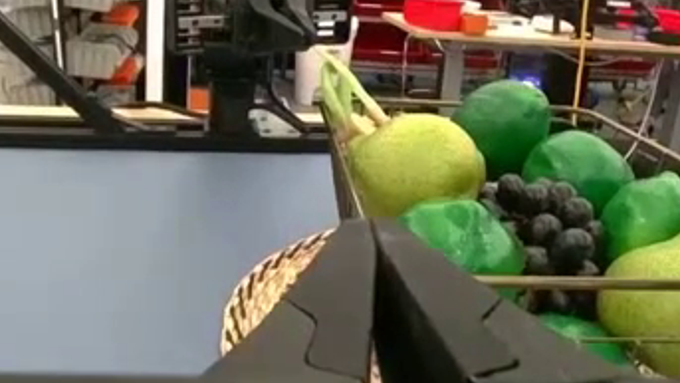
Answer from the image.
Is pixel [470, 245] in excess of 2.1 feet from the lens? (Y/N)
N.
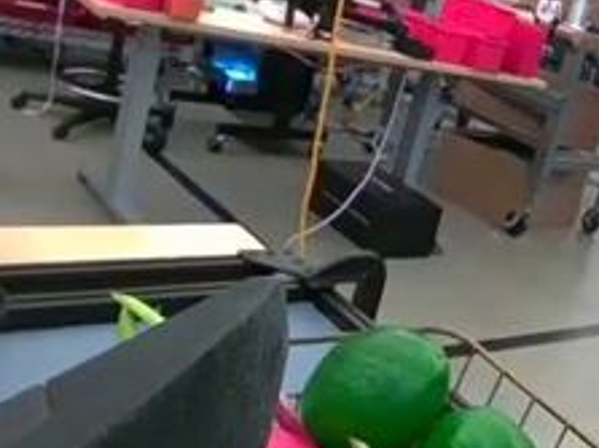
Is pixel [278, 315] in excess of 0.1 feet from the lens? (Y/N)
Y.
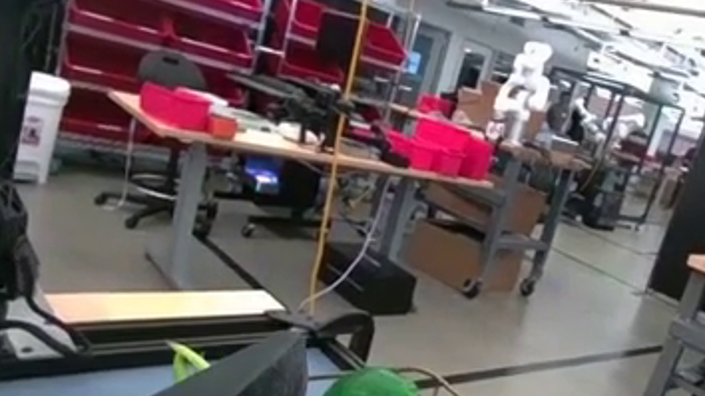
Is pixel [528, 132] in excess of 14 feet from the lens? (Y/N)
N.
